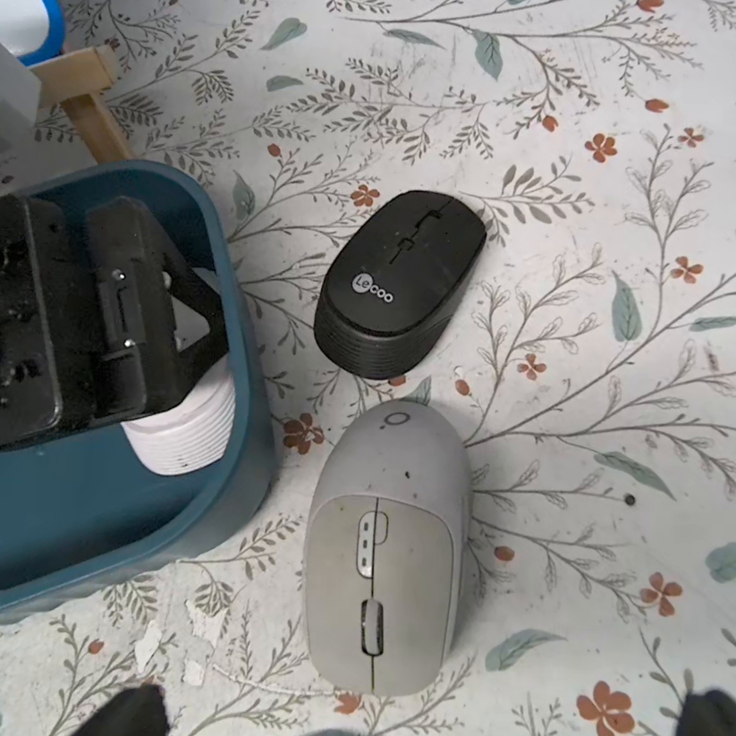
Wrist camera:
In reality, the grey mouse at 390,510 is 60 mm wide.
From where the picture was taken, the grey mouse at 390,510 is about 222 mm away.
